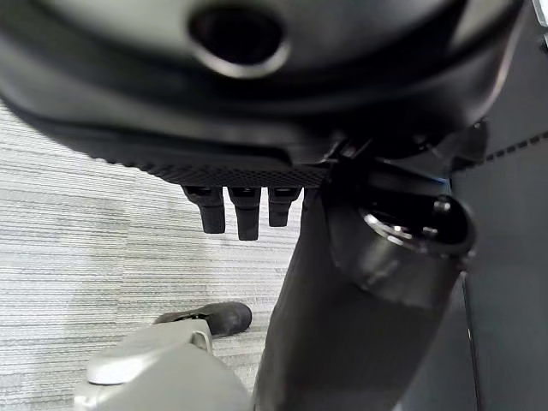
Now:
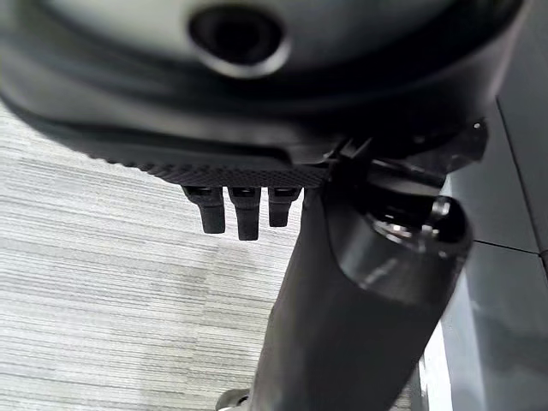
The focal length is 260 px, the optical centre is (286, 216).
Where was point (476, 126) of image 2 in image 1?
on the gripper
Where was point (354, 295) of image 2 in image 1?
on the gripper
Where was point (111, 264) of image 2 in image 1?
[17, 208]
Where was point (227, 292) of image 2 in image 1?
[161, 229]
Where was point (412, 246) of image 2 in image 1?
on the gripper
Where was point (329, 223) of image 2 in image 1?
on the gripper
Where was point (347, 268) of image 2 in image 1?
moved
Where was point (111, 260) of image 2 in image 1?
[16, 204]
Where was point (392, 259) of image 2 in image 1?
on the gripper
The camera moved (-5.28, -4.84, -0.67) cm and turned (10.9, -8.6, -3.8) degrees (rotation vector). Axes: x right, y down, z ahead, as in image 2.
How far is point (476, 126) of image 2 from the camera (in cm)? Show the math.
Match in image 1: it moves with the camera, so can't triangulate
Depth by eye ~ 7.1 cm
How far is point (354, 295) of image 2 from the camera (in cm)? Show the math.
Match in image 1: it moves with the camera, so can't triangulate
Depth by eye ~ 7.7 cm
